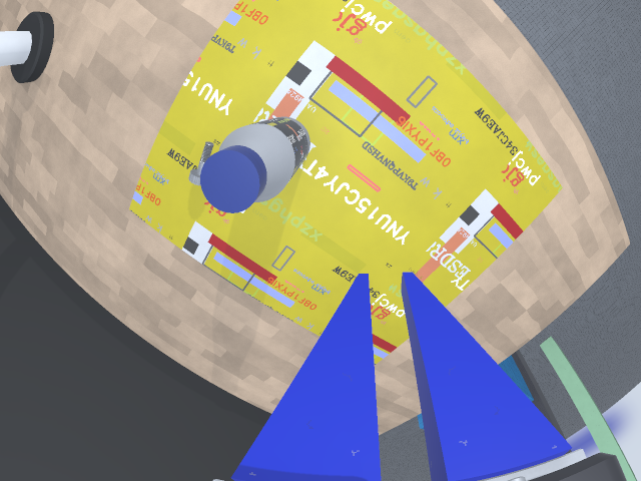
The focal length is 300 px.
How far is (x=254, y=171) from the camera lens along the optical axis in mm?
127

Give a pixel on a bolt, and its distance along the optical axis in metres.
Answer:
(195, 172), 0.243 metres

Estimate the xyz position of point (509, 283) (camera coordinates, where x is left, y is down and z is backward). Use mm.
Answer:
(-208, 48, -281)

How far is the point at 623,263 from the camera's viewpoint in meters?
1.14

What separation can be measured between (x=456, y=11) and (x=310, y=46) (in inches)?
4.85

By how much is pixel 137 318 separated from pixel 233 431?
1.050 feet

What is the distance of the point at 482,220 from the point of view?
25.1cm

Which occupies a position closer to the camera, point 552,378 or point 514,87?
point 514,87

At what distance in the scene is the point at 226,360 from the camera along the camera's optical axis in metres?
0.37

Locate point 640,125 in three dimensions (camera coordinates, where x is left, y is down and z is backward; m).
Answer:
(-1.613, -0.611, -0.789)

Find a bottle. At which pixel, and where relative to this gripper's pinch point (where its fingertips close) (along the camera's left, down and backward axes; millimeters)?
(254,164), offset (56, -50, -8)

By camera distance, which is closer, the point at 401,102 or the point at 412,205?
the point at 401,102

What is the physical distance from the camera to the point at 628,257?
1.12 metres

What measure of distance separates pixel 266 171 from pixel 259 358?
28.8cm

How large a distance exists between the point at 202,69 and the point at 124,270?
0.25 metres

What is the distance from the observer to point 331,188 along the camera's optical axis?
0.25 meters

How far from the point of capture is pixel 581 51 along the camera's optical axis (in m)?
0.73

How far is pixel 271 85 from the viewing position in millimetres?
217

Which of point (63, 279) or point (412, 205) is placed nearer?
point (412, 205)
